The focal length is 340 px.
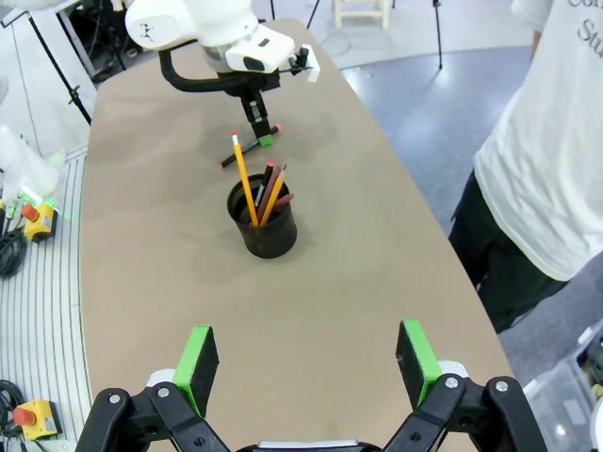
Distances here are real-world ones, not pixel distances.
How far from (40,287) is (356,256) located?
2.455ft

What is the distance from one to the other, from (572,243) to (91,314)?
83.7 cm

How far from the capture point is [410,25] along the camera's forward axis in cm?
246.3

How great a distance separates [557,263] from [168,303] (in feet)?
2.283

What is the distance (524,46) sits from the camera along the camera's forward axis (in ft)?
7.678

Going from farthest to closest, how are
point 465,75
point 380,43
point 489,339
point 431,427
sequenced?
point 380,43 → point 465,75 → point 489,339 → point 431,427

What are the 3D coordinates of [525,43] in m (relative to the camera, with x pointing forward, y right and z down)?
(2.350, 2.098, -1.789)

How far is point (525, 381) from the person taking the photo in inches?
45.98

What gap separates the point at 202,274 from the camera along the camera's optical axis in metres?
0.500

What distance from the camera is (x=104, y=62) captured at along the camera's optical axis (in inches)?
97.84

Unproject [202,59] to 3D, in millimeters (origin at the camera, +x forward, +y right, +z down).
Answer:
(777, -255, -450)

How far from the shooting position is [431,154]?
177.5cm

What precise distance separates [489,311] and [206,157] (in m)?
0.762

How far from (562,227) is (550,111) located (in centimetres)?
20.1

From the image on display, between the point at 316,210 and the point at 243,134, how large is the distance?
8.80 inches

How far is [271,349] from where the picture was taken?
17.35 inches

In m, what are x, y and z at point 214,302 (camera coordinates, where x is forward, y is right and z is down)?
(0.478, -0.126, 0.099)

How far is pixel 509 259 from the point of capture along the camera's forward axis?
64.4 centimetres

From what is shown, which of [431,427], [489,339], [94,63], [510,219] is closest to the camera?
[431,427]

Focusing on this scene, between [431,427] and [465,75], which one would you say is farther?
[465,75]

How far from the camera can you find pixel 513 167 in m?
0.540

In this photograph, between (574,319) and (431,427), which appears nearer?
(431,427)

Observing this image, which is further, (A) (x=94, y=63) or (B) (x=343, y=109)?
(A) (x=94, y=63)
